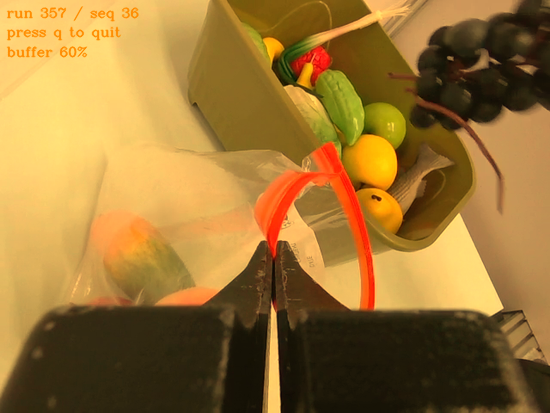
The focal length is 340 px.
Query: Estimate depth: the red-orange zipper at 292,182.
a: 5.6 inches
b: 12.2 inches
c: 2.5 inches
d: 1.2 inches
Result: a
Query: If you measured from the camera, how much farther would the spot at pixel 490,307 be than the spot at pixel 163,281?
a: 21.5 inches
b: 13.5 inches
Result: b
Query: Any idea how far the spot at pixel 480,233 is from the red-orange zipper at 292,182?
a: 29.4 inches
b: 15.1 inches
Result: a
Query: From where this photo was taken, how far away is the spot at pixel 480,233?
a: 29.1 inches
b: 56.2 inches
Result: a
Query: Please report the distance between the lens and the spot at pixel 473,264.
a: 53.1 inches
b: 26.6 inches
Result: b
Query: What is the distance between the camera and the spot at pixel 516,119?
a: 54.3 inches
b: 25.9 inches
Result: b
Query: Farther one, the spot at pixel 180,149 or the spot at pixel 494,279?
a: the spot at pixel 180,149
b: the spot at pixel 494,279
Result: b
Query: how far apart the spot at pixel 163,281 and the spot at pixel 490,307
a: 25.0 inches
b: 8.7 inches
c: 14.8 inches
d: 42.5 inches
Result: a
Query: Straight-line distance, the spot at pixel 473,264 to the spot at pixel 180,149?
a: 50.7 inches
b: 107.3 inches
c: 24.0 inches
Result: c
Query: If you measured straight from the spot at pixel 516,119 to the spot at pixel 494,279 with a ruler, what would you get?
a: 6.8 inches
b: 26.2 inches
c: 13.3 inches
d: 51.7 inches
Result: c
